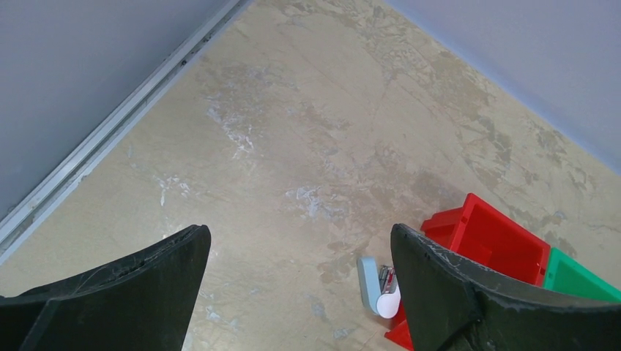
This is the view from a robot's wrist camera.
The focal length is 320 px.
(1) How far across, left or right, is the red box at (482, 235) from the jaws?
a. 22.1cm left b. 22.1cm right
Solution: b
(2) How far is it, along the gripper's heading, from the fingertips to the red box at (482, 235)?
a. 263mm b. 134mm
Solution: b
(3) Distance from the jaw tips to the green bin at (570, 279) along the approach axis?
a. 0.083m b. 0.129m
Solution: a
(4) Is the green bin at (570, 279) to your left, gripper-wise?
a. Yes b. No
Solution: b
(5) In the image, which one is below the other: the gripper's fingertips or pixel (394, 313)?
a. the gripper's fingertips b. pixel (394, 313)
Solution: b
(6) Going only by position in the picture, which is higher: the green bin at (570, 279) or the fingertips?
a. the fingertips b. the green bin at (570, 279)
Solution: a
